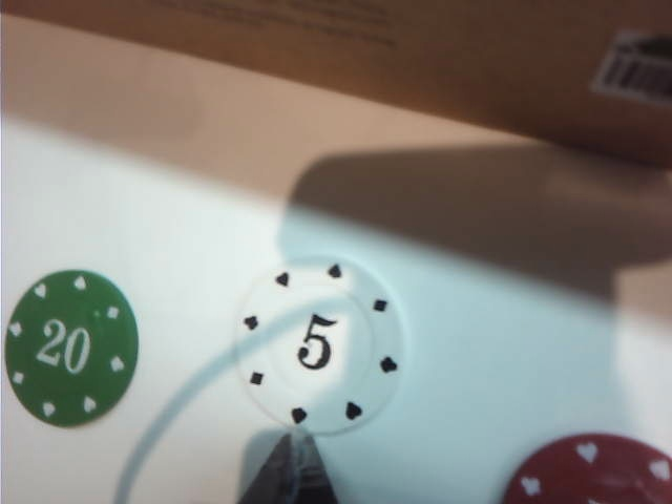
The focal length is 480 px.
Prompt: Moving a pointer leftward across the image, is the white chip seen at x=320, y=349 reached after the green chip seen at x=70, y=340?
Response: no

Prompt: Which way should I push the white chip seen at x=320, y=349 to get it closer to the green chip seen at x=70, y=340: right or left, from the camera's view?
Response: left

